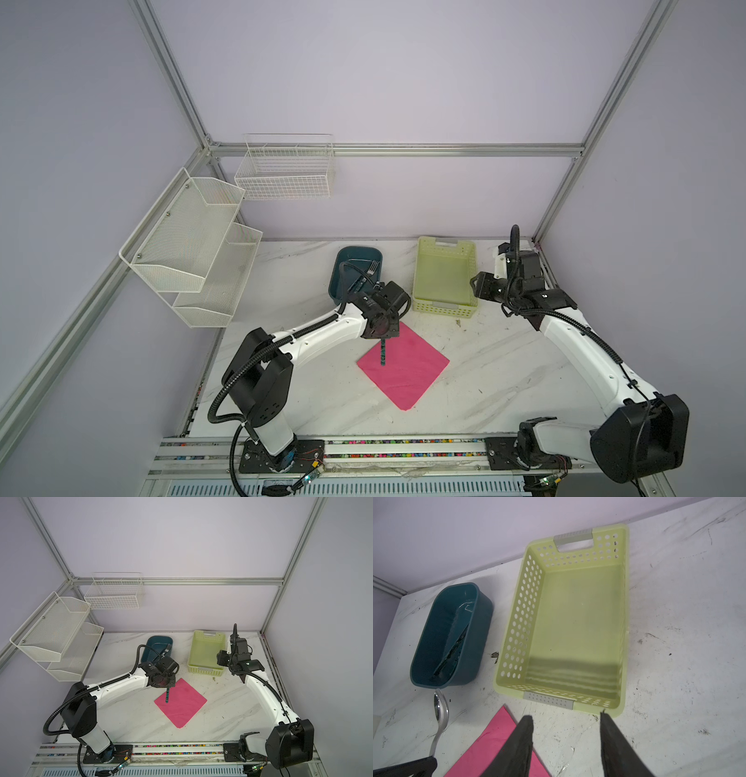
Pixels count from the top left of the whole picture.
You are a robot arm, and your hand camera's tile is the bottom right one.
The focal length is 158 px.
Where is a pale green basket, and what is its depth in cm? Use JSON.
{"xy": [512, 618], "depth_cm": 30.2}
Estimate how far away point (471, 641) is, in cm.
36.8
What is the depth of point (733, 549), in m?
0.28
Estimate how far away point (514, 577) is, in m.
0.45
